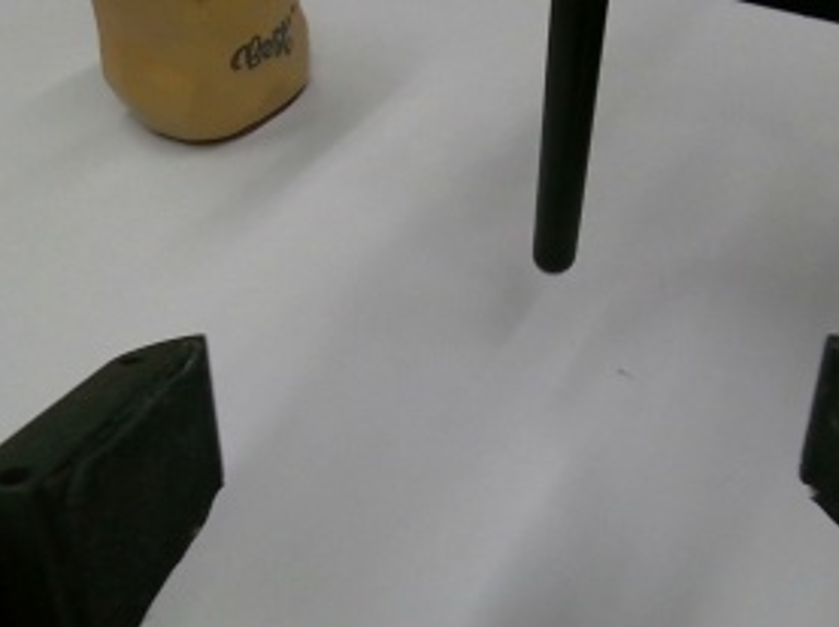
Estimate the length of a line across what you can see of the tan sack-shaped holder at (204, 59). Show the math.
True size ≈ 7.9 cm
Edge pixels: (104, 71), (307, 71)
Apparent size = 307 - 104 = 203 px
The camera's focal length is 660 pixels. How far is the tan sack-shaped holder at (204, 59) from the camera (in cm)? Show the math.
Depth = focal length · true size / apparent size = 660 · 7.9 / 203 = 25.7 cm
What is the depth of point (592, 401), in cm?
20.0
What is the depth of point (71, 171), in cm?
25.6
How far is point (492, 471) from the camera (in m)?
0.184
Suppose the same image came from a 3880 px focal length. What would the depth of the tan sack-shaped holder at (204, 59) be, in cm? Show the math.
Depth = focal length · true size / apparent size = 3880 · 7.9 / 203 = 151.0 cm
